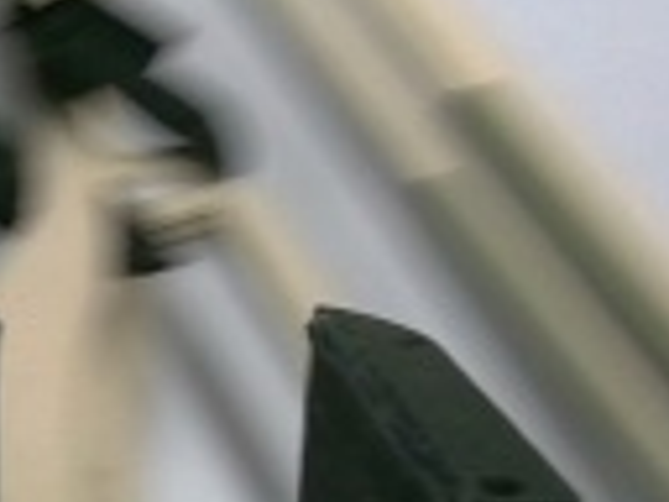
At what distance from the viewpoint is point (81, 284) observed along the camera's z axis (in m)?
0.169

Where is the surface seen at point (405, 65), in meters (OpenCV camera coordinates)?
(0.013, -0.039, 0.253)

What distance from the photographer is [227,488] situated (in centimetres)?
19.2

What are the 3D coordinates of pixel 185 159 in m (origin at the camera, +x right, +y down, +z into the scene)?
(-0.024, -0.015, 0.183)

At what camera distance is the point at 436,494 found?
0.079m

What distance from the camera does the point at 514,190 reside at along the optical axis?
0.233m

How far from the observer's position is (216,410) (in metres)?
0.201

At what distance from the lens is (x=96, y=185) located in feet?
0.582

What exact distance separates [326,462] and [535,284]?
0.130 metres

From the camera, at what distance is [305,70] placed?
0.251 m

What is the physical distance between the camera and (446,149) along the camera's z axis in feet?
0.789

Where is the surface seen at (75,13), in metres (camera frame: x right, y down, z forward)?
(-0.039, -0.036, 0.170)

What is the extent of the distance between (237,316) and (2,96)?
76mm

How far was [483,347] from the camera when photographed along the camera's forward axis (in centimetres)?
21.3

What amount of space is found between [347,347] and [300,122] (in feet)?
0.487
